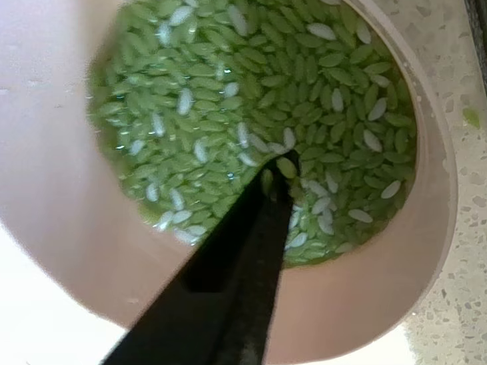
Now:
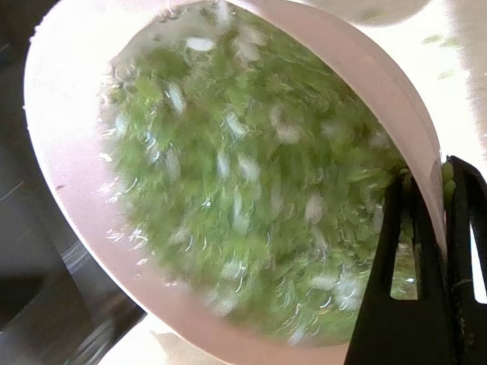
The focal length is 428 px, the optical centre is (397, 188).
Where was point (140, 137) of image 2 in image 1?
out of view
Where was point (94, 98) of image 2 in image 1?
out of view
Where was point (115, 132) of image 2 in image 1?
out of view
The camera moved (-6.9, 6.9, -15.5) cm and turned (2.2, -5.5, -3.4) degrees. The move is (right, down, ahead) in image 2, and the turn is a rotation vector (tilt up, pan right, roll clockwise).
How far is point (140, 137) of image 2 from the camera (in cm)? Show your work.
Match in image 1: out of view, so can't triangulate
Depth by eye ≈ 15.5 cm
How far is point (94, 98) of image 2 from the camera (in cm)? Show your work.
Match in image 1: out of view, so can't triangulate
Depth by eye ≈ 14.7 cm
